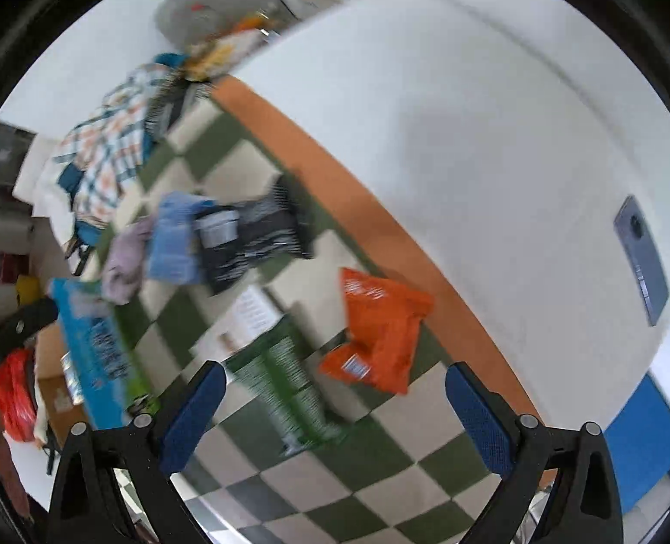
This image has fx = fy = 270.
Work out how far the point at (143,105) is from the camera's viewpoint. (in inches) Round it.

22 inches

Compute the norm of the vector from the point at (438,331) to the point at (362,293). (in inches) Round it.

3 inches

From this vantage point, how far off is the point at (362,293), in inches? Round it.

8 inches

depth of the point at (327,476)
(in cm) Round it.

23 centimetres

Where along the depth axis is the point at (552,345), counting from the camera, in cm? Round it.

19 centimetres

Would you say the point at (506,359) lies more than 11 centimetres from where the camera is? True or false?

true

